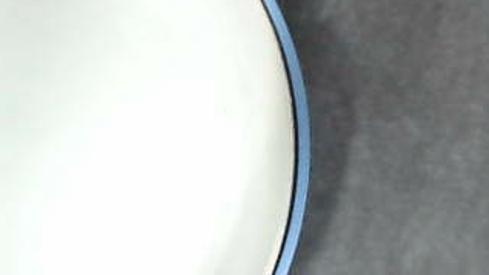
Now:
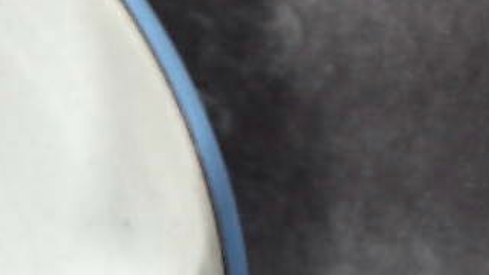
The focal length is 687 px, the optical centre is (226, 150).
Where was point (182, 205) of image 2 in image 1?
[265, 90]
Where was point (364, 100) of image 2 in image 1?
[374, 34]
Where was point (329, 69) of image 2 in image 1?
[353, 17]
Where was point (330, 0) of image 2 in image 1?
out of view
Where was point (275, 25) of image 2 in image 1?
out of view
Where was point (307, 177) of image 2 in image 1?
[339, 82]
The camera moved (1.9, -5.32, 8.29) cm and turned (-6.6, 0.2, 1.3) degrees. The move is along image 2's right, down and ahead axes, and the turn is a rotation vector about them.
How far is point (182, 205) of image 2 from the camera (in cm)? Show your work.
In image 1: (265, 90)
Lens distortion: small
Without the rotation = (265, 90) rotated by (6.6, -0.2, -1.3) degrees = (261, 8)
Disparity in y = 8 - 205 = -197 px
Pixels from centre = 8 - 150 = -142 px
Depth = (focal length · move down - pixels from centre · move ahead) / disparity = (687 · (-5.32) - (-142) · 8.29) / (-197) = (-3654.84 - (-1177.18)) / (-197) = -2477.66 / (-197) = 12.6 cm
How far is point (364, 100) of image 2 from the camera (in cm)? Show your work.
In image 1: (374, 34)
Lens distortion: small
Without the rotation = (374, 34) rotated by (6.6, -0.2, -1.3) degrees = (372, -53)
Disparity in y = -53 - 100 = -153 px
Pixels from centre = -53 - 150 = -203 px
Depth = (focal length · move down - pixels from centre · move ahead) / disparity = (687 · (-5.32) - (-203) · 8.29) / (-153) = (-3654.84 - (-1682.87)) / (-153) = -1971.97 / (-153) = 12.9 cm
